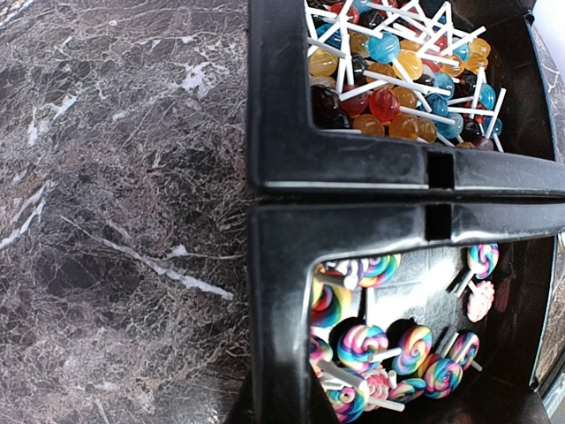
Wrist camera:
the point at (145, 61) depth (from camera) - 7 in
estimated depth of the point at (236, 306) - 7 in
the point at (208, 370) range from camera - 7 in
spatial distance the point at (159, 265) to the point at (84, 380) - 4 in
